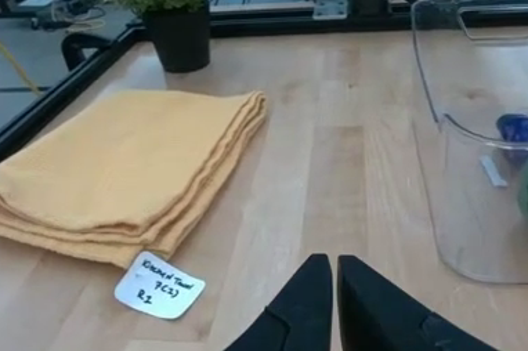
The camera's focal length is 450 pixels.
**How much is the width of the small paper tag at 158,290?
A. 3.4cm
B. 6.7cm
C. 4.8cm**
A

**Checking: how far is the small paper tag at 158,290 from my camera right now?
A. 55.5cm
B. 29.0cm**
B

